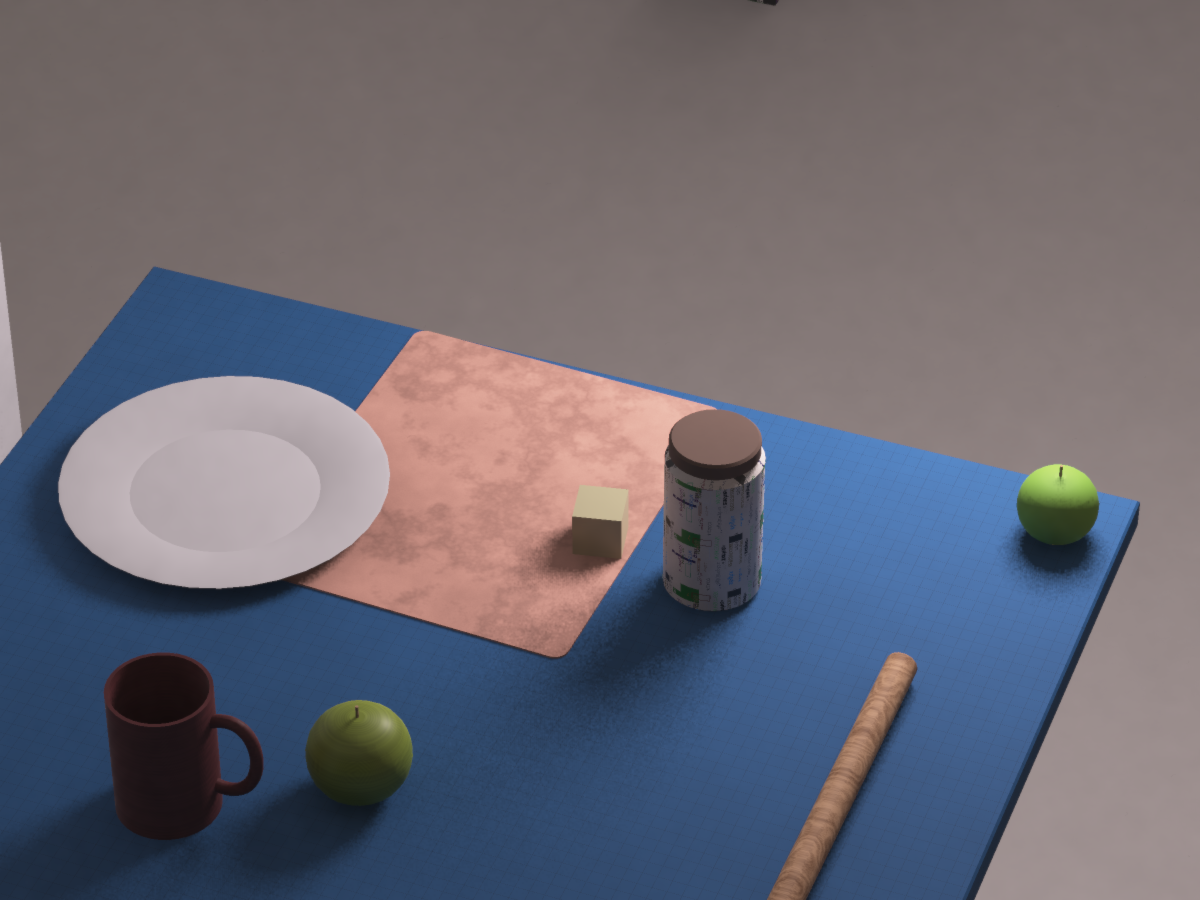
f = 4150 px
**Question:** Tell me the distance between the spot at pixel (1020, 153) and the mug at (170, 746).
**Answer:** About 232 cm.

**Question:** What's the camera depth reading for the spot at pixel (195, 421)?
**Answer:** 335 cm, roughly.

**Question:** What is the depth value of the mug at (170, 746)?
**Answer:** The mug at (170, 746) sits about 294 cm away.

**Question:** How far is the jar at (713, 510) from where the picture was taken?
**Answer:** The jar at (713, 510) sits about 311 cm away.

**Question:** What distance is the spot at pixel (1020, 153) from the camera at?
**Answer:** 503 cm or so.

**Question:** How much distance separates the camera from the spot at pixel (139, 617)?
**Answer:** Looks like 318 cm.

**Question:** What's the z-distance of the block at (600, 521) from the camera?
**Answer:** The camera is 321 cm from the block at (600, 521).

